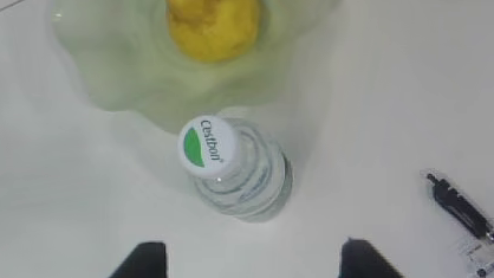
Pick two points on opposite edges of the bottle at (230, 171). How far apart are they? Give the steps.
Physical span: about 5.4 cm
Edge pixels: (209, 204), (257, 130)
Span in the image = sqrt((257 - 209)^2 + (204 - 130)^2) = 88 px
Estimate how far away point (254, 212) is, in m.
0.370
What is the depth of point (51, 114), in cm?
50.6
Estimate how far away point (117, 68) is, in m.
0.474
